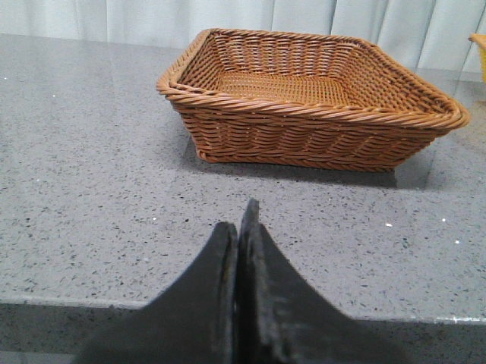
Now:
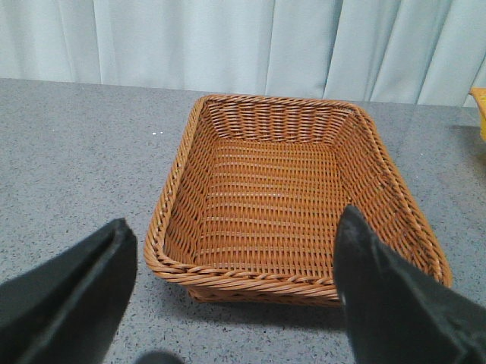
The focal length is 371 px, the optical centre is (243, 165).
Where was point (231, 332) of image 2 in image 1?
[243, 181]
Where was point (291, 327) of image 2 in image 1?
[304, 181]
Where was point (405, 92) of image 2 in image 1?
[406, 56]
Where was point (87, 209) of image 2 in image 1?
[94, 107]
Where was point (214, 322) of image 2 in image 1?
[226, 174]
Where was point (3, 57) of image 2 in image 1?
[13, 13]
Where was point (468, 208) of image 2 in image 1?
[476, 123]
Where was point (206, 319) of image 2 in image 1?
[218, 172]
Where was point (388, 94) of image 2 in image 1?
hidden
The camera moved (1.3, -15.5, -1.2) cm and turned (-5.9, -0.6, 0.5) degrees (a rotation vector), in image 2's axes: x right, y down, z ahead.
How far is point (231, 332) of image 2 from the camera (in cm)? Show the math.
Same point in image 1: (243, 181)
Lens distortion: small
Corrected for the turn = (243, 181) rotated by (5.9, 0.6, -0.5) degrees = (247, 143)
Disparity in y = 143 - 332 = -189 px
Pixels from centre = 143 - 165 = -22 px
Depth = (focal length * move down - pixels from centre * move ahead) / disparity = (371 * (-15.5) - (-22) * (-1.2)) / (-189) = (-5750.5 - 26.4) / (-189) = -5776.9 / (-189) = 30.6 cm
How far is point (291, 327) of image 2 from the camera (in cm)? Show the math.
Same point in image 1: (304, 181)
Lens distortion: small
Corrected for the turn = (304, 181) rotated by (5.9, 0.6, -0.5) degrees = (308, 142)
Disparity in y = 142 - 327 = -185 px
Pixels from centre = 142 - 165 = -23 px
Depth = (focal length * move down - pixels from centre * move ahead) / disparity = (371 * (-15.5) - (-23) * (-1.2)) / (-185) = (-5750.5 - 27.6) / (-185) = -5778.1 / (-185) = 31.2 cm
